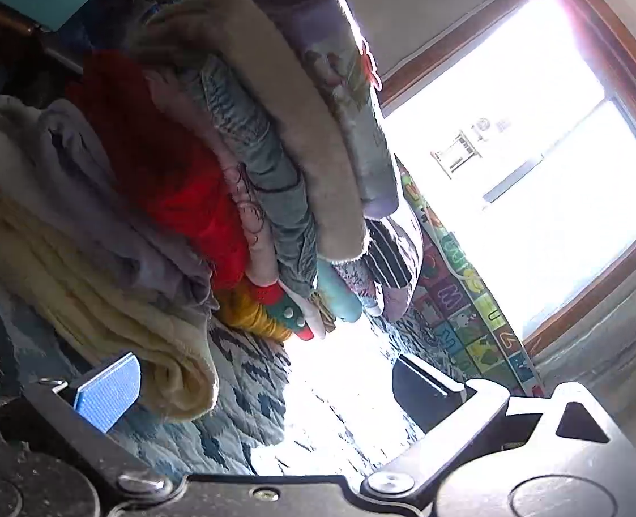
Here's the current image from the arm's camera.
closer to camera (point [481, 55] vs point [192, 364]):
point [192, 364]
distance from camera to point [167, 276]:
11 inches
point [481, 55] to point [354, 409] straight line:
76 inches
sensor-to-point [509, 190] distance:
77 inches
point [489, 360] z distance from camera:
77 inches
point [353, 332] depth from viewpoint:
40 inches
dist point [167, 276] to point [353, 332]:
31 inches
